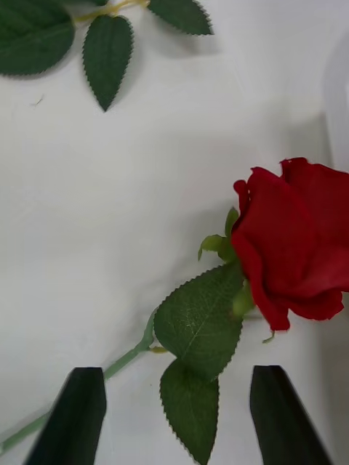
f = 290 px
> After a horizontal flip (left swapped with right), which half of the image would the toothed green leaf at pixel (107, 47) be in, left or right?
right
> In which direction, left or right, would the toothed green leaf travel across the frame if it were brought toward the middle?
right
